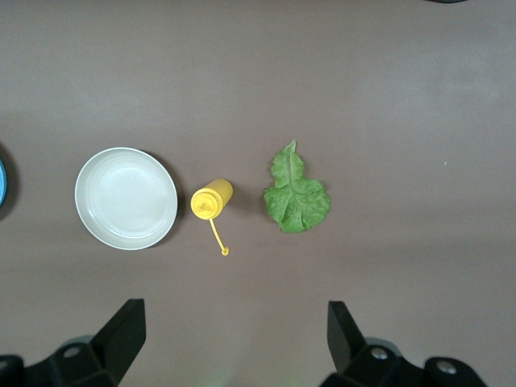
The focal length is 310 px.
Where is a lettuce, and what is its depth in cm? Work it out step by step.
Location: (297, 196)
Opposite edges: (272, 163), (313, 226)
Size in pixels = sqrt((313 - 272)^2 + (226 - 163)^2) = 75 px
Real size: about 14.2 cm
Distance = focal length * real size / size in pixels = 310 * 14.2 / 75 = 58.7 cm
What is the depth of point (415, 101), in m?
0.555
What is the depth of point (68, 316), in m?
0.663
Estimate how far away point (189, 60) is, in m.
0.560
